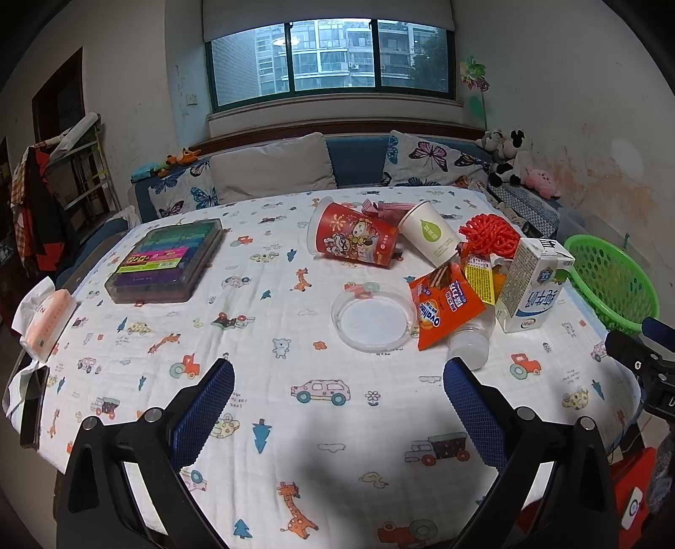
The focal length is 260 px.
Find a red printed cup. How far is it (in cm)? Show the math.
Position in the image: (338, 231)
Opposite edges: (310, 221), (393, 252)
Apparent span = √((393 − 310)² + (252 − 221)²) = 89 px
Actual span ≈ 12.0 cm
Distance = focal length × actual span / apparent span = 260 × 12.0 / 89 = 35.1 cm
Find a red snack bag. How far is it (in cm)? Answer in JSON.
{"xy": [446, 302], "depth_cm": 23.4}
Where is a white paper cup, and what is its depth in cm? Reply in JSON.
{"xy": [422, 225], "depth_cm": 32.8}
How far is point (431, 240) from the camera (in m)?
0.328
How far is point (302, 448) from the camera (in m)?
0.186
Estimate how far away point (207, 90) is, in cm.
145.4
